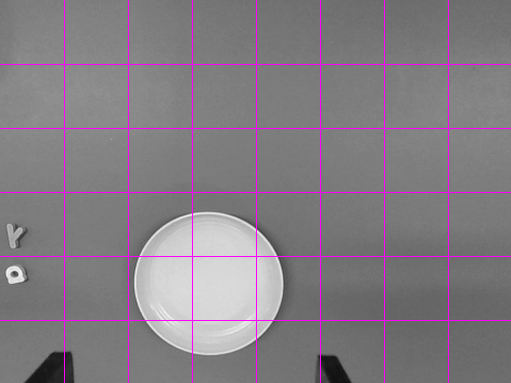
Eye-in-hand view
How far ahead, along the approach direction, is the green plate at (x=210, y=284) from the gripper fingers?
around 0.396 m
